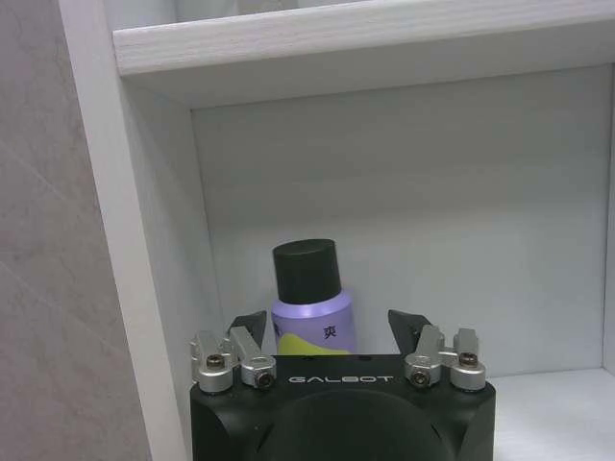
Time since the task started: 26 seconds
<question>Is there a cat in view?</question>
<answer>no</answer>
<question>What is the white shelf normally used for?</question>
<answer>storing things</answer>
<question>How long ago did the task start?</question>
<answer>26 seconds</answer>
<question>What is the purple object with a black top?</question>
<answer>a bottle</answer>
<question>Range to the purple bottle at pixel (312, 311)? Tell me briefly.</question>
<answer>191 mm, roughly.</answer>
